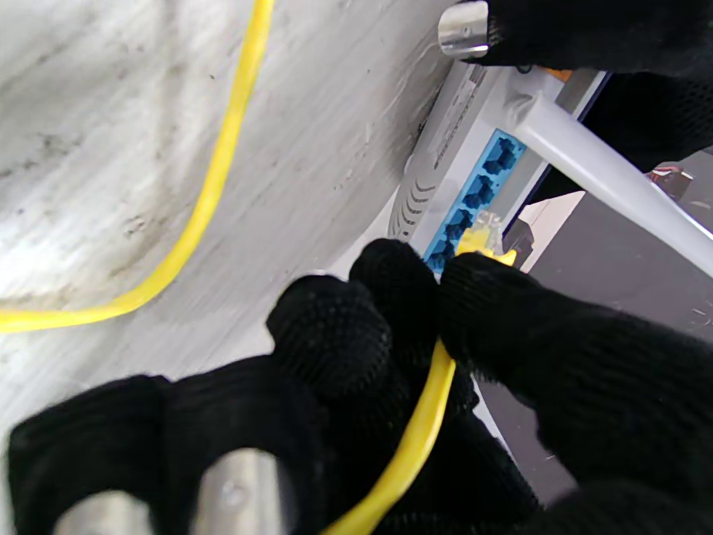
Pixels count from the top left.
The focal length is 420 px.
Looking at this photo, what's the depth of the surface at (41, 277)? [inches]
about 4 in
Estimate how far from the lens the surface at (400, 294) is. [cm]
about 10 cm
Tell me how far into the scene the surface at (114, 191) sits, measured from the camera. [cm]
about 12 cm
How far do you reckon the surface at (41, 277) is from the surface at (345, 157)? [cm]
about 13 cm
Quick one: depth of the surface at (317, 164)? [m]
about 0.18 m
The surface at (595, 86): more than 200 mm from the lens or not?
no
